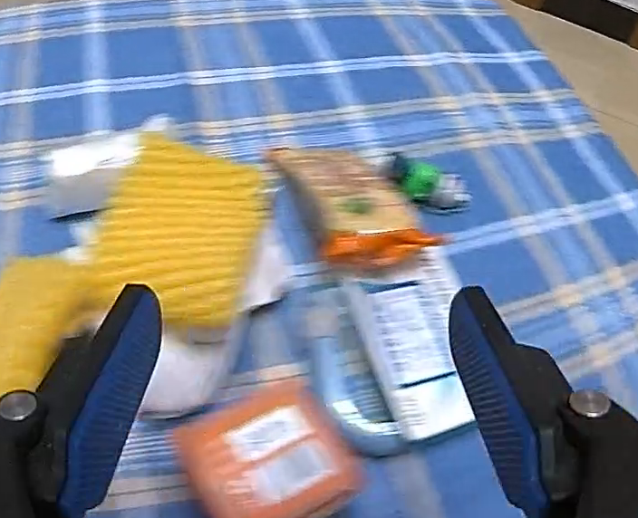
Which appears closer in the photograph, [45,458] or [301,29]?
[45,458]

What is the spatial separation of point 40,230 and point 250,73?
16.5cm

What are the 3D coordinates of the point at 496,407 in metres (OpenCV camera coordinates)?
(0.031, 0.027, 0.093)

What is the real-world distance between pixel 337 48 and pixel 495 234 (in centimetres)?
17.3

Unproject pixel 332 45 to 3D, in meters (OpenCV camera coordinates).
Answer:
(0.009, -0.146, 0.364)

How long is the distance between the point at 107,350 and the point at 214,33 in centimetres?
31.3

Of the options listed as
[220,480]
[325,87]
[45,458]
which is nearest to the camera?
[45,458]

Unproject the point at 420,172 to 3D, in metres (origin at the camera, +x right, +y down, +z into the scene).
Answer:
(0.051, -0.043, 0.278)

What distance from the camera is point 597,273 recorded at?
280 mm

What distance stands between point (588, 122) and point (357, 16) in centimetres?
19.1

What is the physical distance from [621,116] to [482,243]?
1327 millimetres

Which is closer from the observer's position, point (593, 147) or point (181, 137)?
point (181, 137)

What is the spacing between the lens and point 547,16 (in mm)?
1574

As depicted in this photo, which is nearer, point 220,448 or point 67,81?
point 220,448

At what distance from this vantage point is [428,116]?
33.3cm

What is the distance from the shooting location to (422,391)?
0.690 ft

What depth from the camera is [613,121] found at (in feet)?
4.265

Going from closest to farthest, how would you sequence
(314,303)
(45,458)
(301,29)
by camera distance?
1. (45,458)
2. (314,303)
3. (301,29)

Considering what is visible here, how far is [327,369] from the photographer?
215mm

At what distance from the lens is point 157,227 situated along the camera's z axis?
0.189 m

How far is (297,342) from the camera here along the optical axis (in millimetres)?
237

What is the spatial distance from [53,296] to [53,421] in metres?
0.093

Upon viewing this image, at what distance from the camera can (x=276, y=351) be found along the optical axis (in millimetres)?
234
